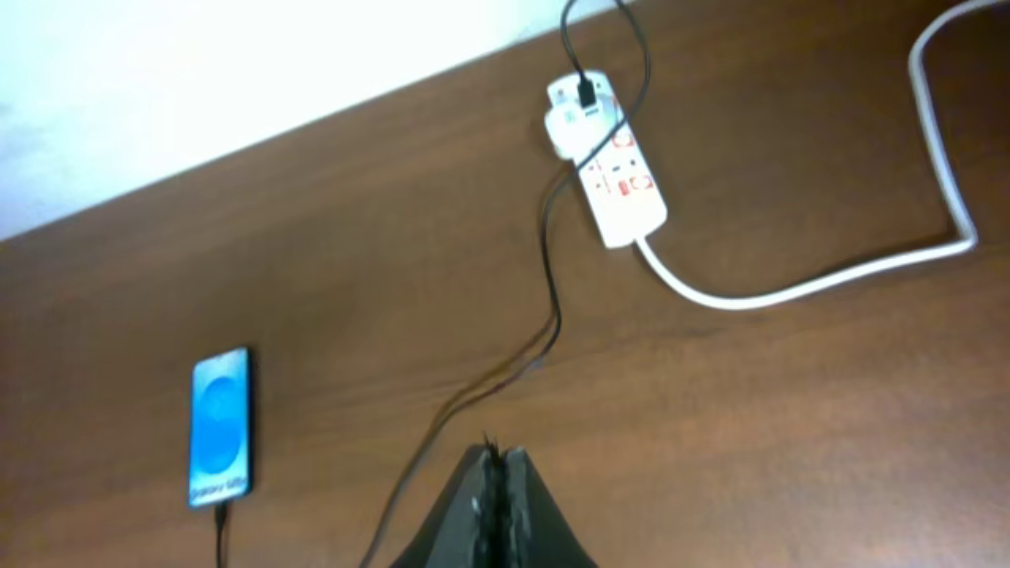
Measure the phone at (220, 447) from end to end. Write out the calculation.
Actual size ~ 15.6 cm
Edges: (220, 355), (220, 500)
Size in pixels = 500 - 355 = 145 px
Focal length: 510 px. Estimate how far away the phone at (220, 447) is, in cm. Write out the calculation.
Distance from the camera = focal length * actual size / size in pixels = 510 * 15.6 / 145 = 54.9 cm
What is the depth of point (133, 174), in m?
0.727
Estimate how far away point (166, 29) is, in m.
0.555
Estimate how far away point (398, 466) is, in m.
0.487
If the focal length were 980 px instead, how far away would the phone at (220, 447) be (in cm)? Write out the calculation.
Distance from the camera = focal length * actual size / size in pixels = 980 * 15.6 / 145 = 105.4 cm
